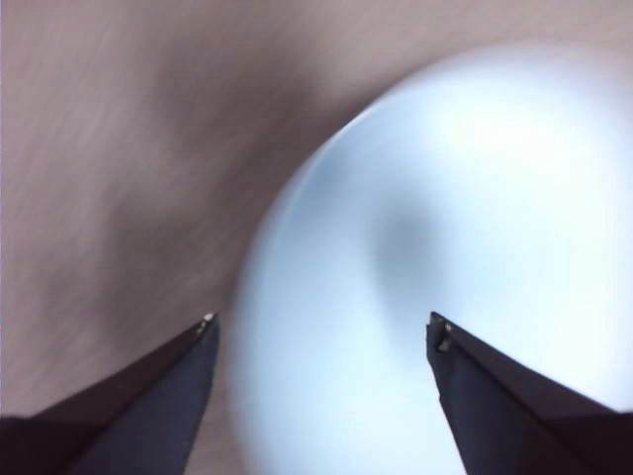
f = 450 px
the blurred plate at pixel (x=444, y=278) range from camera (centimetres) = 20.9
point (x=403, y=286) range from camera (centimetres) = 20.7
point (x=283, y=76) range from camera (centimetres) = 22.2
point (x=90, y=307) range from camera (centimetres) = 19.7
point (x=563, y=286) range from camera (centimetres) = 21.4
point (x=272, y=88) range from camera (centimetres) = 22.1
